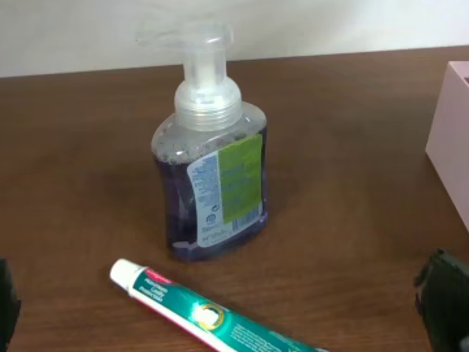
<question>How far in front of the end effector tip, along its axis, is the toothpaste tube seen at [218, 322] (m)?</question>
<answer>around 0.100 m</answer>
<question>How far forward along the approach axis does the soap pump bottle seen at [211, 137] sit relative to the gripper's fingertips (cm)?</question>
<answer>around 15.6 cm</answer>
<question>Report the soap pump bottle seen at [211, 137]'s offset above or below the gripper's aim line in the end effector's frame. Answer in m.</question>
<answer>down: 0.044 m</answer>
